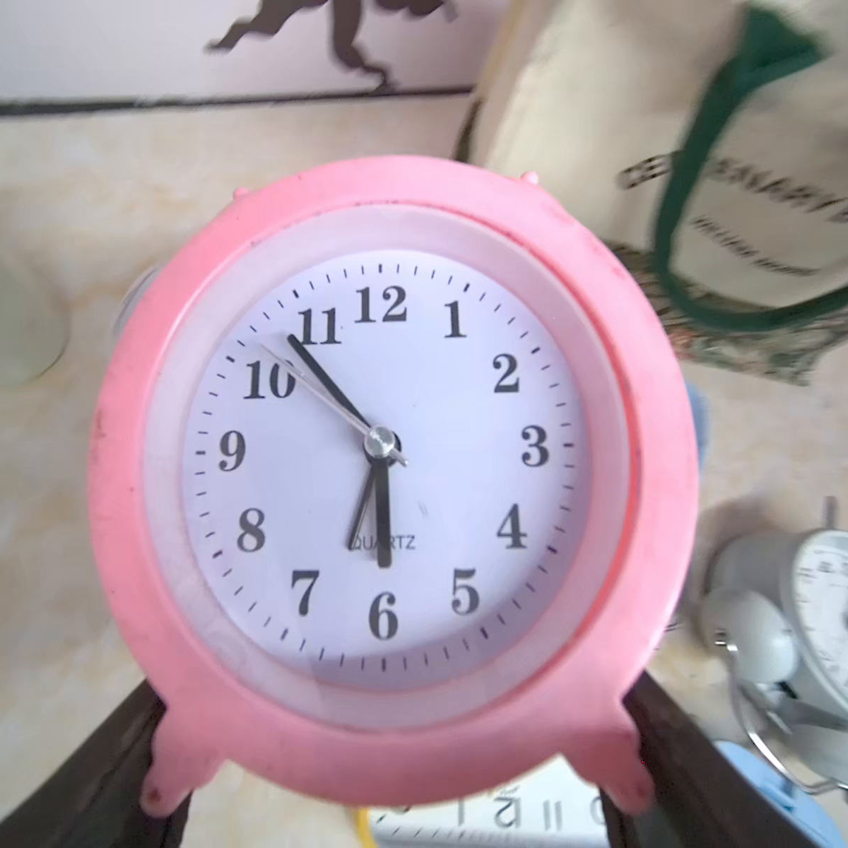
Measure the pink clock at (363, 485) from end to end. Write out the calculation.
Real size ≈ 10.4 cm
Endpoints: (89, 487), (697, 483)
Size in the image = √((697 − 89)² + (487 − 483)²) = 608 px
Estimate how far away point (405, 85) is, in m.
0.54
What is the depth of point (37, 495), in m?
0.27
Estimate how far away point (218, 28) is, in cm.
43.1
